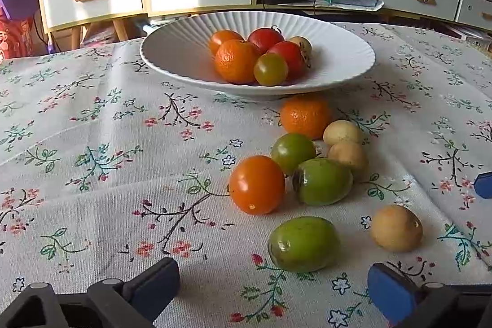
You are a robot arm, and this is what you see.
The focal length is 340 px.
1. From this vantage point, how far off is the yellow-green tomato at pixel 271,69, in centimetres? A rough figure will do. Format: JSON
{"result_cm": 25}
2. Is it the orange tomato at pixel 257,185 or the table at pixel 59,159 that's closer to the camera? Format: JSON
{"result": "orange tomato"}
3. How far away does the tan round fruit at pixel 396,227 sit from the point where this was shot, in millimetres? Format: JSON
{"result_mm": 162}
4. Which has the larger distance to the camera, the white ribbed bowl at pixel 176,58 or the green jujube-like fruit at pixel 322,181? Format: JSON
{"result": "white ribbed bowl"}
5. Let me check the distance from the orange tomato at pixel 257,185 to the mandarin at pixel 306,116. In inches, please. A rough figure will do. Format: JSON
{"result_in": 3}
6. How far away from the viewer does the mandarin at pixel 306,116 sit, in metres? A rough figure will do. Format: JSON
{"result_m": 0.23}
